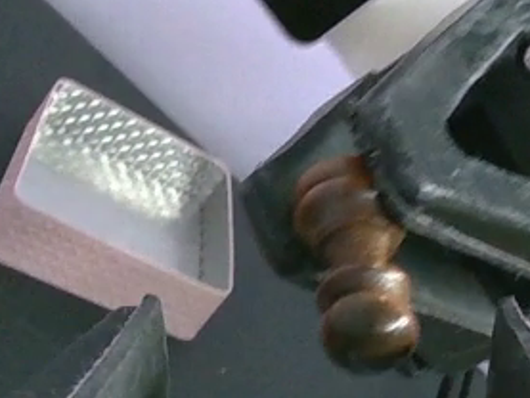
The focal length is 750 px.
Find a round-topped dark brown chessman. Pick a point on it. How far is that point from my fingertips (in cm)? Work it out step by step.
Where the fingertips would meet: at (331, 348), depth: about 9.6 cm
Round-topped dark brown chessman: at (364, 295), depth: about 10.8 cm
Forward = object depth - fingertip depth = 10.8 - 9.6 = 1.2 cm
Right of the fingertips: about 0.5 cm
Down from the fingertips: about -0.3 cm
Distance = sqrt(forward^2 + right^2 + down^2) = sqrt(1.2^2 + 0.5^2 + (-0.3)^2) = 1.3 cm
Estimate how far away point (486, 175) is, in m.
0.115
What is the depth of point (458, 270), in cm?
13.8
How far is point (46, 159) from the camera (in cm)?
62.2
